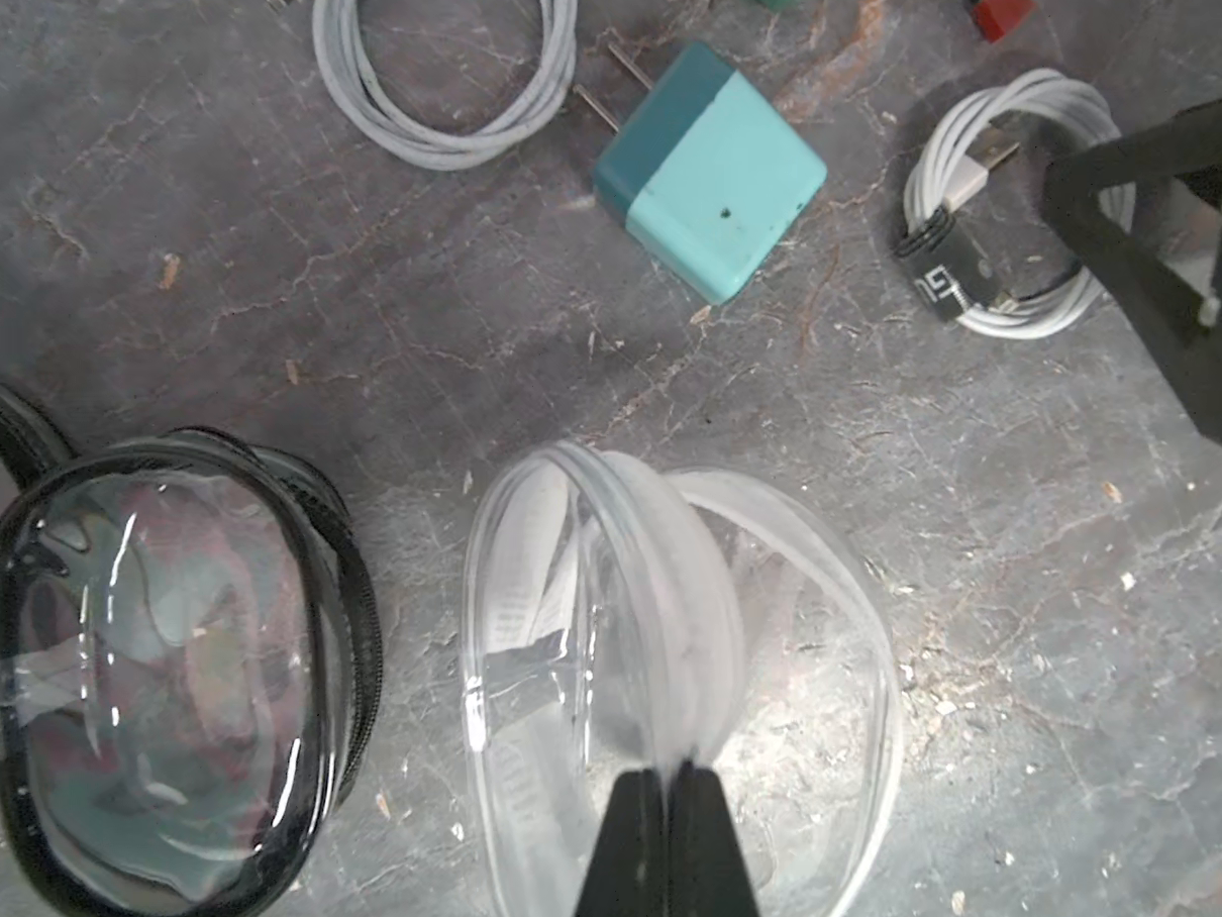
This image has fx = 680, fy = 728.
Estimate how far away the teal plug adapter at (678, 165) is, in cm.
15.4
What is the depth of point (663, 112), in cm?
16.0
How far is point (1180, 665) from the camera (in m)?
0.203
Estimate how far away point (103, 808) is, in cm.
15.0
